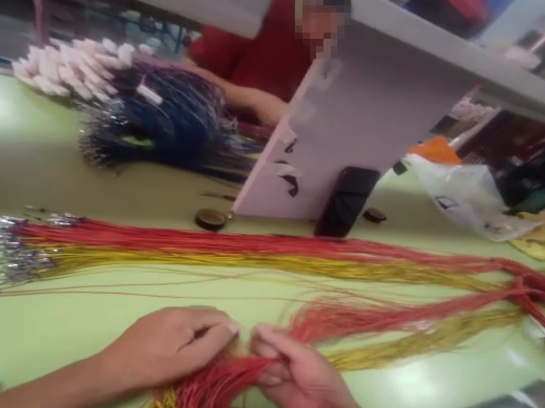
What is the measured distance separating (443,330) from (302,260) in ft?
0.89

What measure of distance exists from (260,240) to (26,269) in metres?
0.31

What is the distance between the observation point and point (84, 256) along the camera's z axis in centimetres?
36.6

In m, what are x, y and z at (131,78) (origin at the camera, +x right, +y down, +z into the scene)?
(-0.265, -0.295, 0.705)

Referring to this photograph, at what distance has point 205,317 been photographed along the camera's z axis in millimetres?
264

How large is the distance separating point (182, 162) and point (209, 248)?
282 millimetres

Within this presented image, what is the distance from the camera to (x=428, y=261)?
69.8 centimetres

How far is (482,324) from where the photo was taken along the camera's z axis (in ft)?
1.84

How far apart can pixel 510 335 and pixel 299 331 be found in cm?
49.4

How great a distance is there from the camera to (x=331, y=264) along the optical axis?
538mm

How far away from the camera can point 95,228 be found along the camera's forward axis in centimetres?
41.4

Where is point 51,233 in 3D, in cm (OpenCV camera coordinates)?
(-25.6, 4.4, 37.2)

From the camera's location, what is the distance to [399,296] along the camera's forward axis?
1.790 feet

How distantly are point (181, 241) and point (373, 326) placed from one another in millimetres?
316

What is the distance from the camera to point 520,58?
15.55 inches

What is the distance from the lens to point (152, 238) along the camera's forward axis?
0.43 m

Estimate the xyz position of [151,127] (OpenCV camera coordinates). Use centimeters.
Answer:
(-22.7, -17.9, 67.3)
